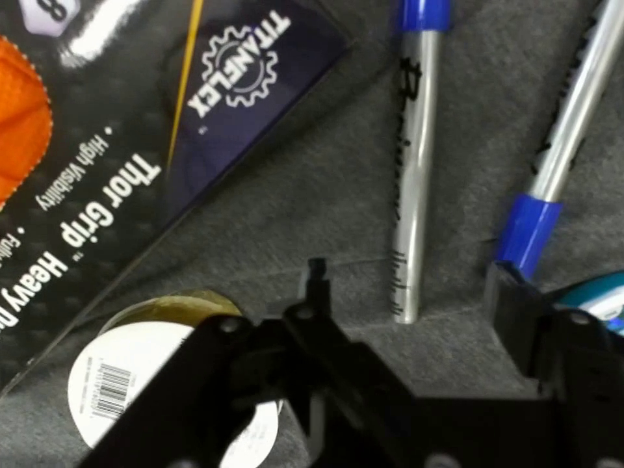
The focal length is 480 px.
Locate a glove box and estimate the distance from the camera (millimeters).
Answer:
[126, 130], 147 millimeters

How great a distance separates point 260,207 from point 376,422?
141 mm

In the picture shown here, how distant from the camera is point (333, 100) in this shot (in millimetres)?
191

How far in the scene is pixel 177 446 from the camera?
0.264 feet

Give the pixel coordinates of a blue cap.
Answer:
(426, 14)

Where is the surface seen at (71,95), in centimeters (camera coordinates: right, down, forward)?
(-7.1, -4.1, 14.5)

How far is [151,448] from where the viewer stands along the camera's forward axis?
0.08 metres

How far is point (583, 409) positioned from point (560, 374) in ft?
0.06

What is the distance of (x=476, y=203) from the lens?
0.655ft

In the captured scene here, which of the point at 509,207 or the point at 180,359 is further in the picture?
the point at 509,207

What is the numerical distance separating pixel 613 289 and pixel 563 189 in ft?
0.17

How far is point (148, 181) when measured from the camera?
15.2cm

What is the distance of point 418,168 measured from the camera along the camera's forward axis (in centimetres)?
19.2

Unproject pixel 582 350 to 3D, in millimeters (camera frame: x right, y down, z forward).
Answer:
(58, 25, 101)

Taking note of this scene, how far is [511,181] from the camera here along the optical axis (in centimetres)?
19.5

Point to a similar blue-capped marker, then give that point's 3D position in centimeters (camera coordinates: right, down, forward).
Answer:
(581, 110), at (10.0, -4.6, 17.5)

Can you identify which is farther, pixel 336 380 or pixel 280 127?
pixel 280 127

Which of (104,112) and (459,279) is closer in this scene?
(104,112)

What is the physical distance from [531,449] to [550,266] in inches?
5.63

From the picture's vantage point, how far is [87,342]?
0.24 m
